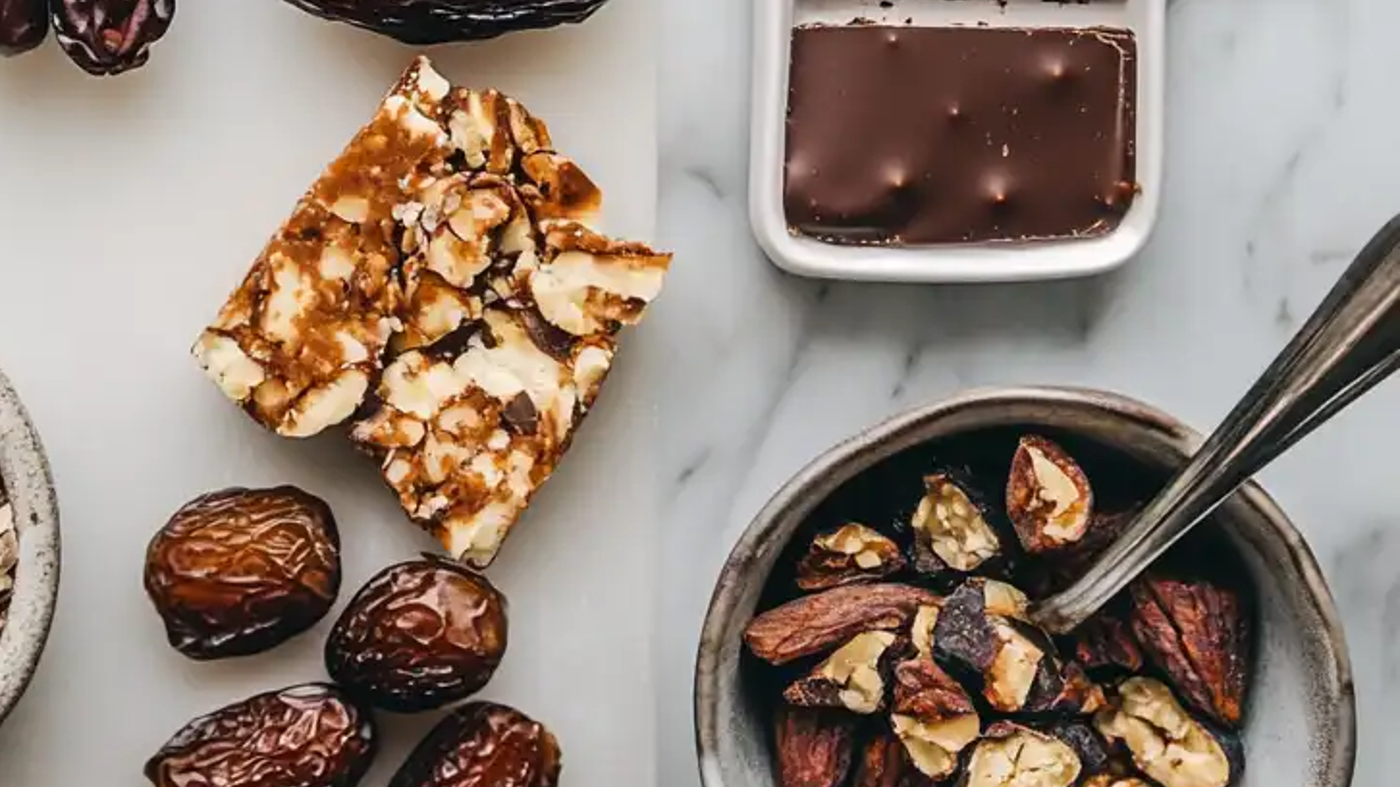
The estimated depth of the chopped chocolate piece at (959, 134) from the camera is 17 inches.
